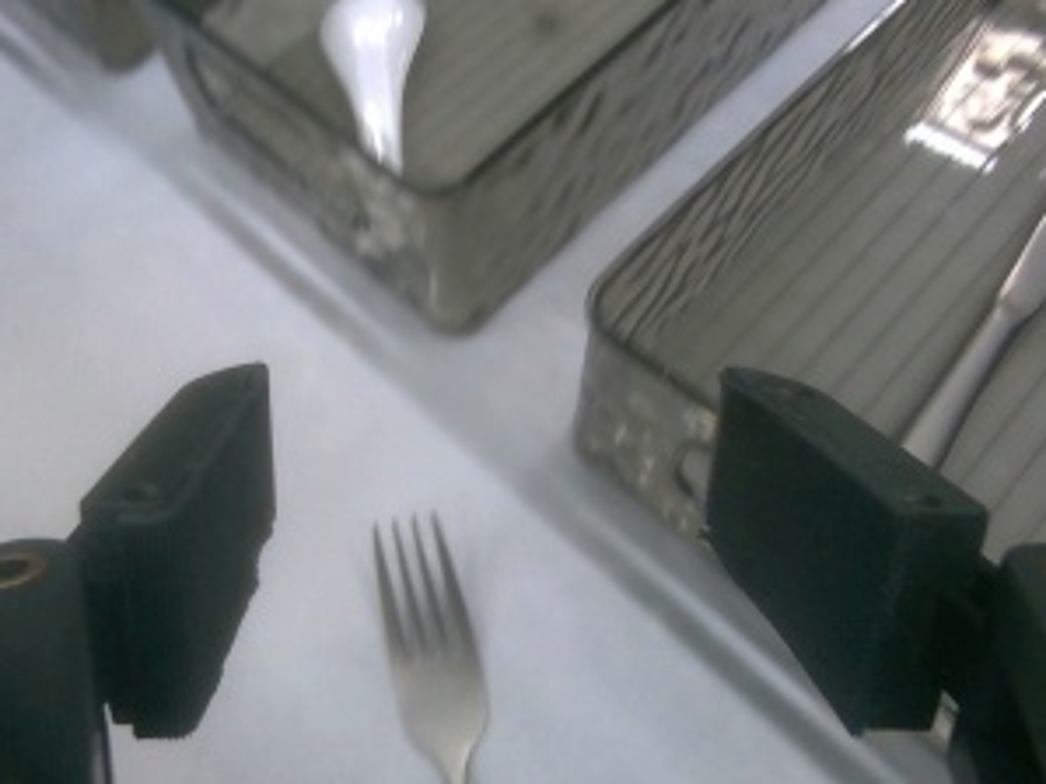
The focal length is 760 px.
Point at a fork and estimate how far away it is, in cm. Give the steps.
Pixel: (435, 645)
Edges: (391, 658), (477, 641)
Size in pixels = √((477 − 391)² + (658 − 641)²) = 88 px
Real size ≈ 2.4 cm
Distance = focal length × real size / size in pixels = 760 × 2.4 / 88 = 20.7 cm
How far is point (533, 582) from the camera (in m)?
0.21
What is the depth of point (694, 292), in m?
0.24
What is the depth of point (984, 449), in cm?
21.7
